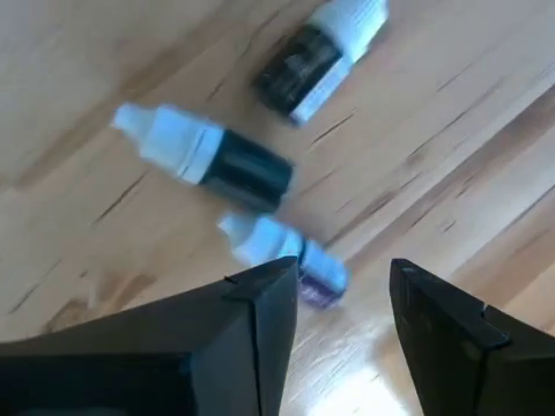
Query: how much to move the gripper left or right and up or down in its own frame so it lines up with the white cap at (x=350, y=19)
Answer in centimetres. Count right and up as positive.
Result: (-0.1, 6.8)
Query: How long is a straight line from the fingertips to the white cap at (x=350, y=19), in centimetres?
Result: 7.0
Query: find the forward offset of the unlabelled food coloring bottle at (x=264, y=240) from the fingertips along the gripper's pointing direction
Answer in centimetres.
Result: 0.8
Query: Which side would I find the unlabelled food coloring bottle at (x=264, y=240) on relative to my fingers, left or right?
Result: left
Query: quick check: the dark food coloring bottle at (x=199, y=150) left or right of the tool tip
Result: left
